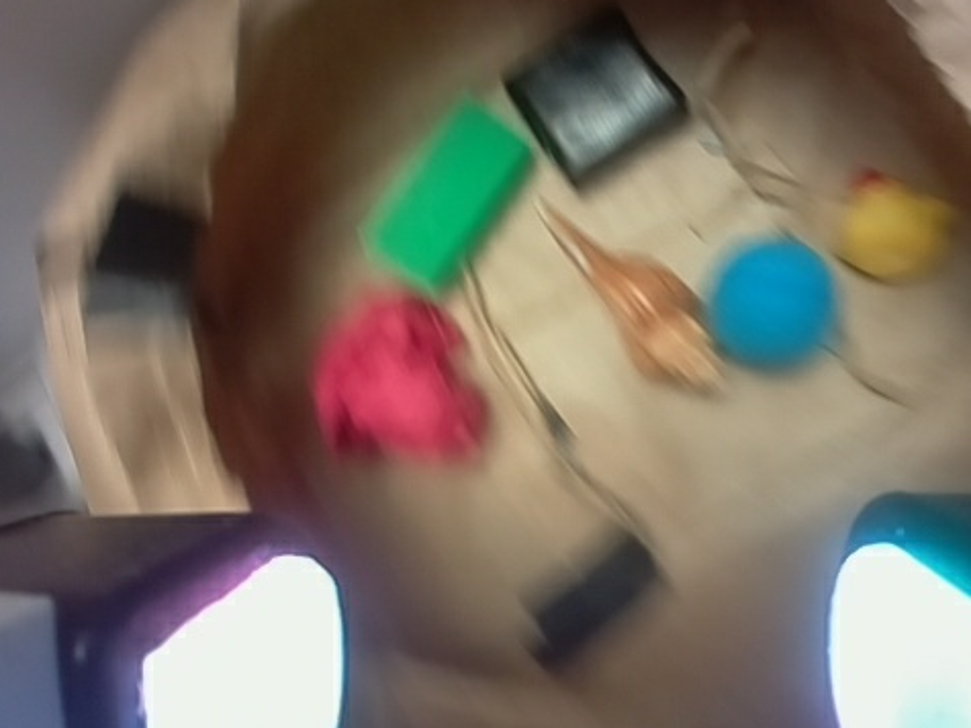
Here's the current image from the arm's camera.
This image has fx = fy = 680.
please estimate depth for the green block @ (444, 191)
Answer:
23.2 centimetres from the camera.
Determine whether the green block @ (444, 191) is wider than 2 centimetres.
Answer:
yes
